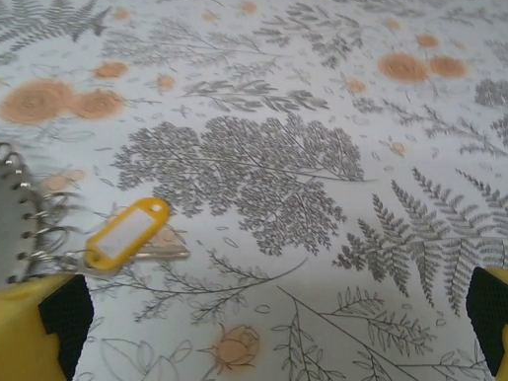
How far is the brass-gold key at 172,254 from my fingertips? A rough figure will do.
12 cm.
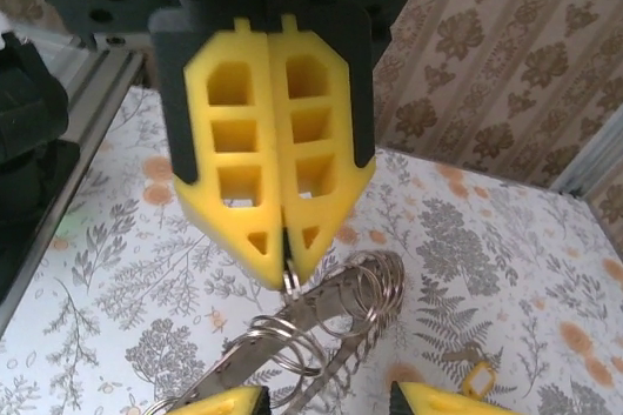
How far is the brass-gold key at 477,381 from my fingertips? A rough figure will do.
38 cm.
